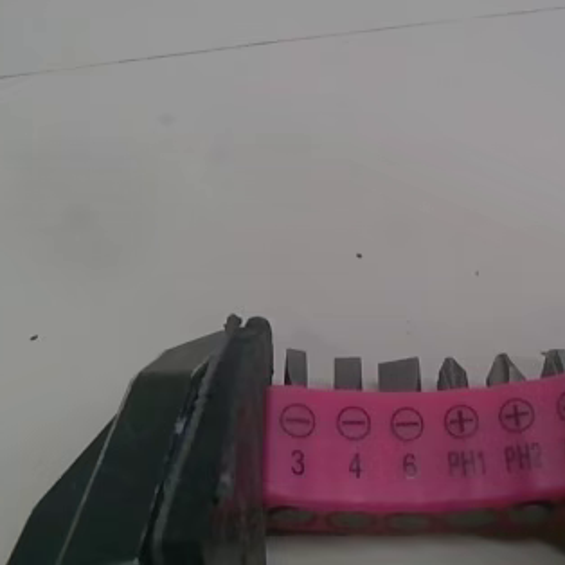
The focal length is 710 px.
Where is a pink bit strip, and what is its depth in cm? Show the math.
Location: (407, 459)
Endpoints: (438, 393), (445, 519)
Size in pixels = √((445 − 438)² + (519 − 393)²) = 126 px
True size ≈ 1.6 cm
Depth = focal length × true size ÷ size in pixels = 710 × 1.6 ÷ 126 = 9.0 cm
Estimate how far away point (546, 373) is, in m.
0.101
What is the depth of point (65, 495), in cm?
6.4
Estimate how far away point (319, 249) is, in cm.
12.6
